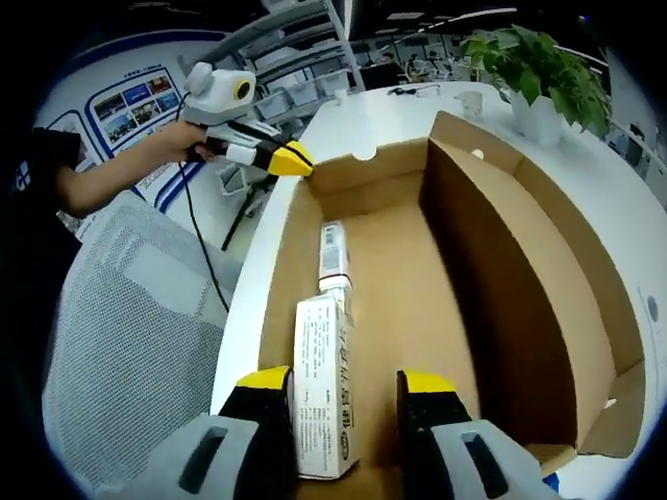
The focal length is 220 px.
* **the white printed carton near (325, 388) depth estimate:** 10.9 centimetres
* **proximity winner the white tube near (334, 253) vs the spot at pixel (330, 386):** The spot at pixel (330, 386)
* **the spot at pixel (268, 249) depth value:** 30.7 centimetres
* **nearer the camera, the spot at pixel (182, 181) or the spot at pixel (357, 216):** The spot at pixel (357, 216)
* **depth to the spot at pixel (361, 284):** 22.0 centimetres
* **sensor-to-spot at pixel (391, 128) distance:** 47.7 centimetres
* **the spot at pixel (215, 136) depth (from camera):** 17.7 centimetres
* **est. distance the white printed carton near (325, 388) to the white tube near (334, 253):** 13.5 centimetres
